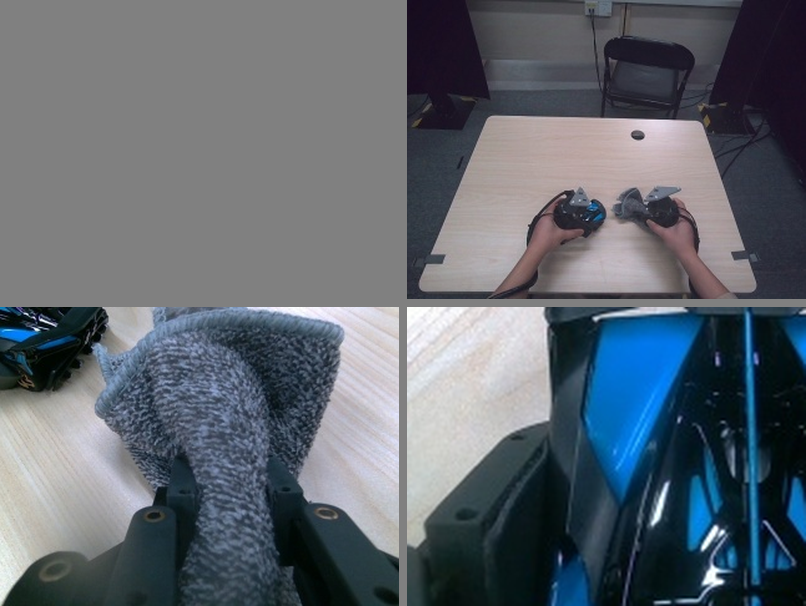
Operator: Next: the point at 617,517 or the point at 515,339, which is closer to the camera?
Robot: point at 617,517
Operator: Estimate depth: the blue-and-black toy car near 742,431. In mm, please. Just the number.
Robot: 76
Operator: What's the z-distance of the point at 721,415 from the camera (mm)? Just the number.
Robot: 77
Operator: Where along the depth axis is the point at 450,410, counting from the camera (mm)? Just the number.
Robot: 124
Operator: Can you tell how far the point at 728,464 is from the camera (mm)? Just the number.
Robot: 75
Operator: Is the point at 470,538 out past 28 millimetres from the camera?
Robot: yep
